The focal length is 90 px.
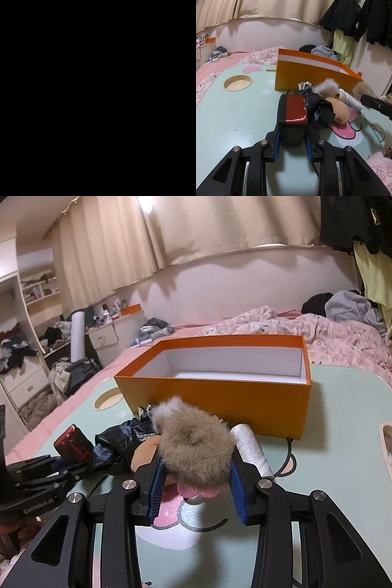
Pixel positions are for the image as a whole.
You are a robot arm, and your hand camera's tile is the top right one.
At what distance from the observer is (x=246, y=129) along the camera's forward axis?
0.376ft

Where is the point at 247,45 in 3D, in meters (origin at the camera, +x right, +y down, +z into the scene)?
(-0.703, -0.815, 1.121)

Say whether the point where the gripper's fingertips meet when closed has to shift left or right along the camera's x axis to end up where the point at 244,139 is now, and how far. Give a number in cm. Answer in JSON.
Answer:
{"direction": "left", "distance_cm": 6.3}

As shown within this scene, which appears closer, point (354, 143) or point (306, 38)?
point (354, 143)

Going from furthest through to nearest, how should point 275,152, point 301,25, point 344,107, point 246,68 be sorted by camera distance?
1. point 301,25
2. point 246,68
3. point 344,107
4. point 275,152

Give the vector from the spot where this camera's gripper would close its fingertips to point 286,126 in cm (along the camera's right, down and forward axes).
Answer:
(-0.2, -1.7, -5.9)

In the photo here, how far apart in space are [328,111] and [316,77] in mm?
95

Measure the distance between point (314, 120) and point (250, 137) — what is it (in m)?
0.090

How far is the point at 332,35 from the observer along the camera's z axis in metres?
1.160

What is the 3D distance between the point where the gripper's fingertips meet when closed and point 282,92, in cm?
8.8

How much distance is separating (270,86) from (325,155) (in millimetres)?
185

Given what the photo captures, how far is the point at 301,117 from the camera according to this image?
72mm

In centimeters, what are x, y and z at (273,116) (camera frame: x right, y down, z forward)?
(-3.4, 3.0, 14.5)

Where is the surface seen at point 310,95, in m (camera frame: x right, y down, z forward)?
(0.023, -0.004, 0.134)

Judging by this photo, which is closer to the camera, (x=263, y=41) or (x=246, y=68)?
(x=246, y=68)

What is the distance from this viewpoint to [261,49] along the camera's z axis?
1220mm

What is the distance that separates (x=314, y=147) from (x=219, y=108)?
164 millimetres

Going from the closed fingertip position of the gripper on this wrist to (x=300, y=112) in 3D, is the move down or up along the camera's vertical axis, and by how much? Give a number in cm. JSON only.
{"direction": "up", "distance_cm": 2.7}

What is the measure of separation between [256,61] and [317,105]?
85.1 cm

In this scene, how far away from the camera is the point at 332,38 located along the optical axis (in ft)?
3.888

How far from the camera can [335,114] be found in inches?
5.00

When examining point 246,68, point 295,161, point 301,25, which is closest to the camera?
point 295,161

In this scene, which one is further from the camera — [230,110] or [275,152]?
[230,110]

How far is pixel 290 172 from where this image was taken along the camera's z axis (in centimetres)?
8.2

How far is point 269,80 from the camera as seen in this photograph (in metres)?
0.229

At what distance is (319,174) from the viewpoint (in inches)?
3.26

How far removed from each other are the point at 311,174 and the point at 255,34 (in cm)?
153.1
